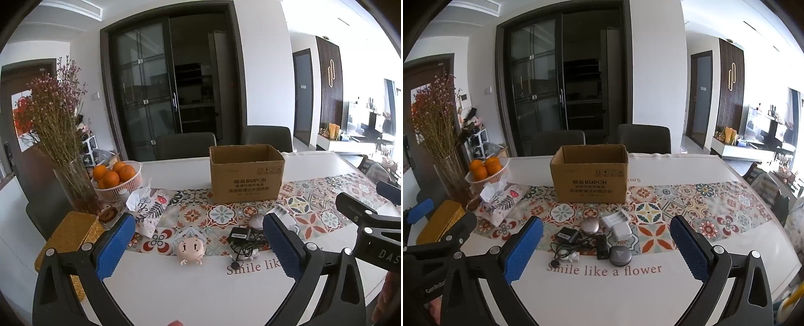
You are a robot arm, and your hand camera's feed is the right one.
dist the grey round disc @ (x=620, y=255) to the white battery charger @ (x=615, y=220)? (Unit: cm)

13cm.

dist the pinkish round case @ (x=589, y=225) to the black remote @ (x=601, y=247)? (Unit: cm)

7cm.

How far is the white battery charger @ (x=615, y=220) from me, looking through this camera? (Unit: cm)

44cm.

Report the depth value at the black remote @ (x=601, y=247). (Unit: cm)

34cm.

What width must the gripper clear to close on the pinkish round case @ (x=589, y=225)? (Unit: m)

0.05m.

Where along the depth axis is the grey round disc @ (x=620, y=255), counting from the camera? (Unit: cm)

32cm.

